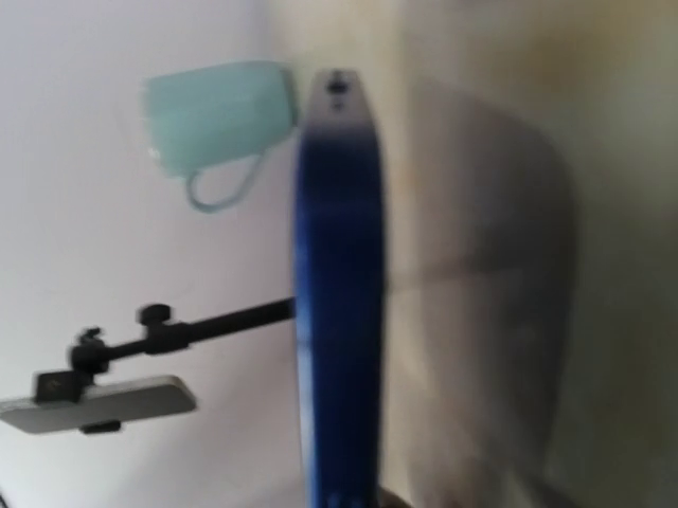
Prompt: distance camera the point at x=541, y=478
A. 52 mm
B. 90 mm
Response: B.

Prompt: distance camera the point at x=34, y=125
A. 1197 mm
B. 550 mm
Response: B.

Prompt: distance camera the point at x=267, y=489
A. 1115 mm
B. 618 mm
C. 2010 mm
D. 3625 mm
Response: B.

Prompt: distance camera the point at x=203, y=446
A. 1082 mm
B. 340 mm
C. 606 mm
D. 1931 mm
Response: C.

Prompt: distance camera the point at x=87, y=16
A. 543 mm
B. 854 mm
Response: A.

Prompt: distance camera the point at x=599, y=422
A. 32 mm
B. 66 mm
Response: B.

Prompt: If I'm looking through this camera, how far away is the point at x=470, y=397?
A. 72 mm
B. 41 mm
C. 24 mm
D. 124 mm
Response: D.

